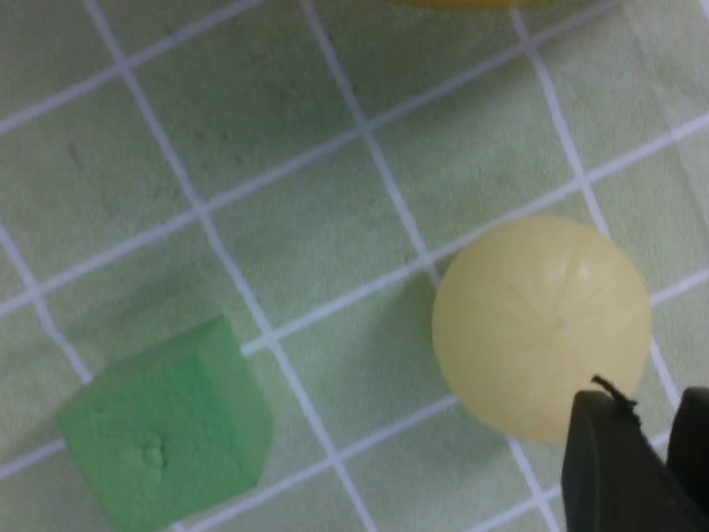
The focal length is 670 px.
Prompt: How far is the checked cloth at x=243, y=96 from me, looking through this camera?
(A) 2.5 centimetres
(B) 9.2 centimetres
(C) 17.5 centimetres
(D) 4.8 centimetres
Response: C

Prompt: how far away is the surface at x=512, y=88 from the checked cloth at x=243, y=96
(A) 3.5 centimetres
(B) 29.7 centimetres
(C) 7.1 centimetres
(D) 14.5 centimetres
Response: C

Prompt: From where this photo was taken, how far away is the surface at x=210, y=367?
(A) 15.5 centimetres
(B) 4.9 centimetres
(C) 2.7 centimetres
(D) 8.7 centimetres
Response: A

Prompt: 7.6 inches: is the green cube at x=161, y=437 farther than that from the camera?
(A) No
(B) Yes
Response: A

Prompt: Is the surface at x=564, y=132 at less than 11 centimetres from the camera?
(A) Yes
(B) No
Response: B

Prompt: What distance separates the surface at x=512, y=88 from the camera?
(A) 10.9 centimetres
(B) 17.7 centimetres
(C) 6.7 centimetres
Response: B

